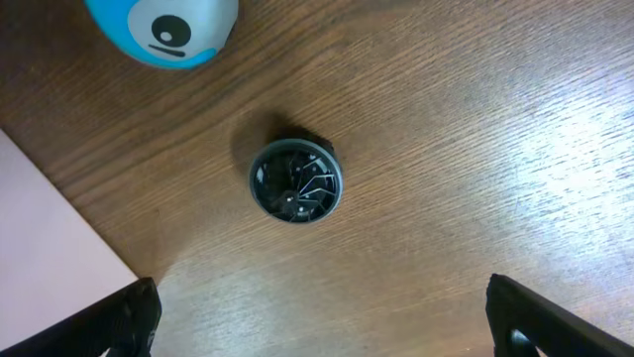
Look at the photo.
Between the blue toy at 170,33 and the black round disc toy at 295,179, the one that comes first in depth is the blue toy.
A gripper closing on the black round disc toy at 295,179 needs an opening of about 5.1 centimeters.
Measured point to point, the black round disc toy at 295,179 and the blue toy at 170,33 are 8.9 centimeters apart.
